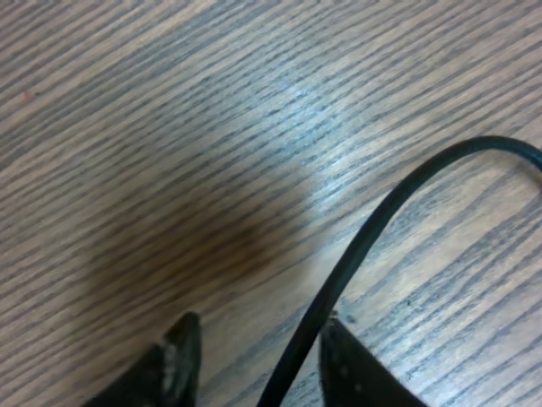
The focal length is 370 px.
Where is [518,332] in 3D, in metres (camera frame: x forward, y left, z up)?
(0.133, -0.090, -0.047)

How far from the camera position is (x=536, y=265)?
132mm

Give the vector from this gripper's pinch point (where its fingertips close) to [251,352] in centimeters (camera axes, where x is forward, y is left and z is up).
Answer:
(3.5, 0.5, -1.9)

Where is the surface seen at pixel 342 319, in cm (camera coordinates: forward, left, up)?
(13.1, -2.5, -4.1)

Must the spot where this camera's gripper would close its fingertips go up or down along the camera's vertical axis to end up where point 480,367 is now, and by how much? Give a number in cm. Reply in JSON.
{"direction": "down", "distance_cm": 2.6}

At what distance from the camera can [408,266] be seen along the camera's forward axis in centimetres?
13.1

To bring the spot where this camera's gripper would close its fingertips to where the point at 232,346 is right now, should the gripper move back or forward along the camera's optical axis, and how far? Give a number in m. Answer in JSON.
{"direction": "forward", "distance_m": 0.035}

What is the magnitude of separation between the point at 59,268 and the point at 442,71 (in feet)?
0.497

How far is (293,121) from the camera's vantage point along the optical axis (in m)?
0.128

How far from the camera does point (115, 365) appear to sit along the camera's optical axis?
0.129 meters

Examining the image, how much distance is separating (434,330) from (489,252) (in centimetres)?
3.4

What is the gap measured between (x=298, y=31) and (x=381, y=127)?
0.144 feet

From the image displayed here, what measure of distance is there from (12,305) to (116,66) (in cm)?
9.2

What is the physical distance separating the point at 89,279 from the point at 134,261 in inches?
0.69

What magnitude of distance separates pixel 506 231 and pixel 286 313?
0.084 m

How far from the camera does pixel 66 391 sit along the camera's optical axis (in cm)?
12.9

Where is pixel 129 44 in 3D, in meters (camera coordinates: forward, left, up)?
(0.126, 0.049, 0.055)

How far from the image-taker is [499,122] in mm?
130

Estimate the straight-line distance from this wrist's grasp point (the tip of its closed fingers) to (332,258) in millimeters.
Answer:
45

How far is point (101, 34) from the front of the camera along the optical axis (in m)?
0.126

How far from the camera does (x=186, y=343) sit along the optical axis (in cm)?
7.7

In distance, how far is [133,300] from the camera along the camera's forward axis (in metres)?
0.129
